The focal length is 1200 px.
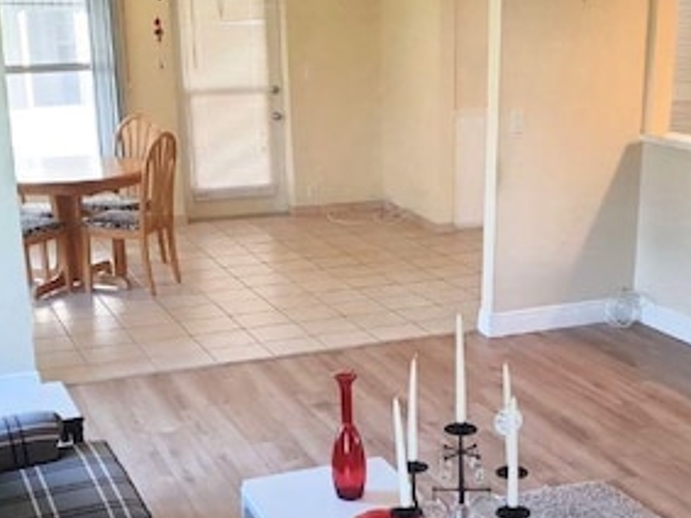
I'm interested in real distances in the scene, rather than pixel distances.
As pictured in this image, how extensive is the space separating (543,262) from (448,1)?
301cm

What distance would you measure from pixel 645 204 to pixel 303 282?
7.25 ft

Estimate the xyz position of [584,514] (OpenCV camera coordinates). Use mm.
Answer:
(808, 859, 3978)

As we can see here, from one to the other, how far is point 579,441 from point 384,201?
17.2ft

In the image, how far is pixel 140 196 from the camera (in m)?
7.17

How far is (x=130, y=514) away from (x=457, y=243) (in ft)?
18.5

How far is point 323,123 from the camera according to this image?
9551mm

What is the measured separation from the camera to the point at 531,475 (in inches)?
172

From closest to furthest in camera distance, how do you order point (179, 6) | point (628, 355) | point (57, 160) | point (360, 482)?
point (360, 482), point (628, 355), point (57, 160), point (179, 6)

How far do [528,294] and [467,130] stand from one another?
281 cm

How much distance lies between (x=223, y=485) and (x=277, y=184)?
544cm

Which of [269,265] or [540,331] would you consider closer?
[540,331]

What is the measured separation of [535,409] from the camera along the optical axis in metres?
5.12

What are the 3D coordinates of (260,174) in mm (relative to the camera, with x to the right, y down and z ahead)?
(-667, -649, 9543)

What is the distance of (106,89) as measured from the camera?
8.86 m

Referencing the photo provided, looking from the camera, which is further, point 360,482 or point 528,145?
point 528,145

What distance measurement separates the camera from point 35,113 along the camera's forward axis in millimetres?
8775

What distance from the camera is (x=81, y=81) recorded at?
29.1 ft

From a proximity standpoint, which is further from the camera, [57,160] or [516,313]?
[57,160]

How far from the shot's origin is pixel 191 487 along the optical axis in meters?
4.33

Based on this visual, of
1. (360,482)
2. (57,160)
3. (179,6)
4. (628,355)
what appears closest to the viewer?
(360,482)

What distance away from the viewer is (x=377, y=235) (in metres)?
8.80

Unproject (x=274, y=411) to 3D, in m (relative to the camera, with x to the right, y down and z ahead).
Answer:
(-0.31, 0.66, 5.15)
